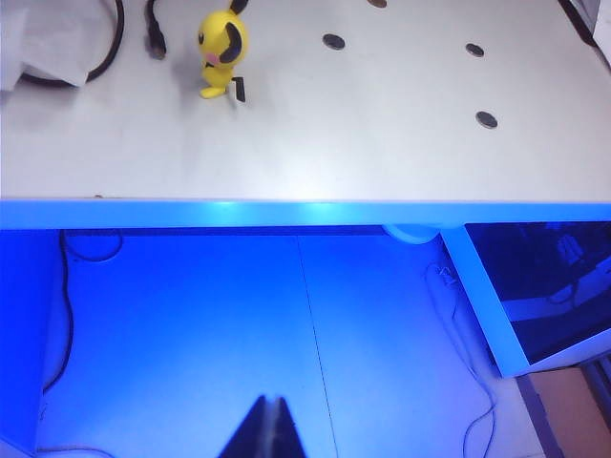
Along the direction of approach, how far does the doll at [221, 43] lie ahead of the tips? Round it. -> approx. 21 cm
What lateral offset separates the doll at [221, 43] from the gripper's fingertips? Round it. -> 5 cm left
